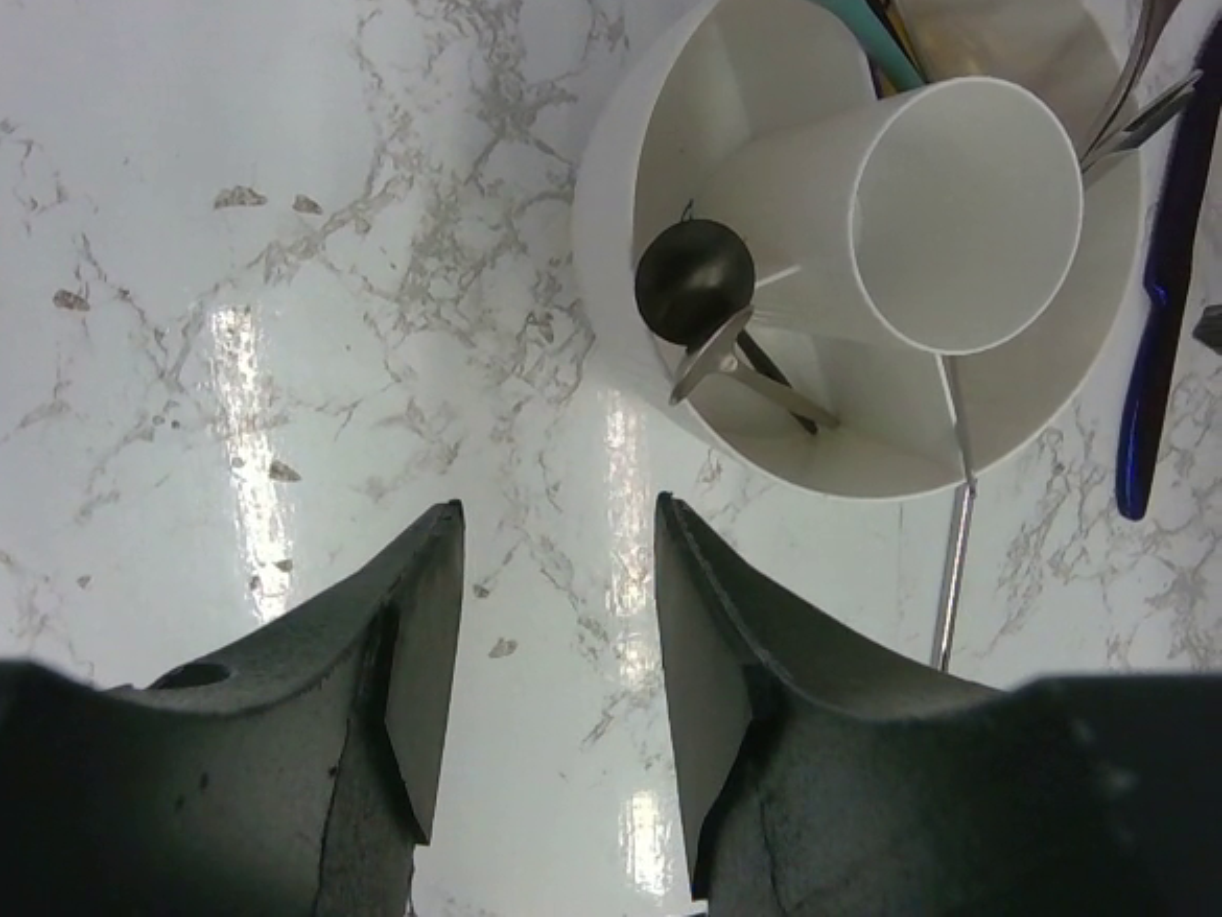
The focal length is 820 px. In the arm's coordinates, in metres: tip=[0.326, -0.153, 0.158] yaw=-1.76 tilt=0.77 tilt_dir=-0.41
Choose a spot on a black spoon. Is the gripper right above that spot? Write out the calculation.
Black spoon: at (694, 270)
Spot straight below the gripper: (475, 416)
Offset right in the picture: about 0.042 m
Offset up in the picture: about 0.048 m
Picture right, in the arm's axes = (cos(yaw), sin(yaw)) = (cos(-1.76), sin(-1.76)) = (-0.188, -0.982)
Picture up, in the arm's axes = (-sin(yaw), cos(yaw)) = (0.982, -0.188)
Move = offset right * picture right + offset up * picture up = 0.042 * (-0.188, -0.982) + 0.048 * (0.982, -0.188) = (0.039, -0.050) m
Target = tip + move = (0.326, -0.153) + (0.039, -0.050) = (0.365, -0.203) m
Distance to move = sqrt(0.039^2 + (-0.050)^2) = 0.063 m
Lined up (within 0.02 m)? 0.063 >= 0.02, so no
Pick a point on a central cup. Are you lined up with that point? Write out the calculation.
Central cup: at (913, 218)
Spot straight below the gripper: (475, 416)
Offset right in the picture: about 0.127 m
Offset up in the picture: about 0.065 m
Picture right, in the arm's axes = (cos(yaw), sin(yaw)) = (cos(-1.76), sin(-1.76)) = (-0.188, -0.982)
Picture up, in the arm's axes = (-sin(yaw), cos(yaw)) = (0.982, -0.188)
Move = offset right * picture right + offset up * picture up = 0.127 * (-0.188, -0.982) + 0.065 * (0.982, -0.188) = (0.040, -0.137) m
Target = tip + move = (0.326, -0.153) + (0.040, -0.137) = (0.366, -0.290) m
Distance to move = sqrt(0.040^2 + (-0.137)^2) = 0.143 m
Lined up (within 0.02 m)? 0.143 >= 0.02, so no
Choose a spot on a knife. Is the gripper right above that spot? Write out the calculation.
Knife: at (1168, 270)
Spot straight below the gripper: (475, 416)
Offset right in the picture: about 0.289 m
Offset up in the picture: about 0.054 m
Picture right, in the arm's axes = (cos(yaw), sin(yaw)) = (cos(-1.76), sin(-1.76)) = (-0.188, -0.982)
Picture up, in the arm's axes = (-sin(yaw), cos(yaw)) = (0.982, -0.188)
Move = offset right * picture right + offset up * picture up = 0.289 * (-0.188, -0.982) + 0.054 * (0.982, -0.188) = (-0.001, -0.294) m
Target = tip + move = (0.326, -0.153) + (-0.001, -0.294) = (0.325, -0.447) m
Distance to move = sqrt((-0.001)^2 + (-0.294)^2) = 0.294 m
Lined up (within 0.02 m)? 0.294 >= 0.02, so no
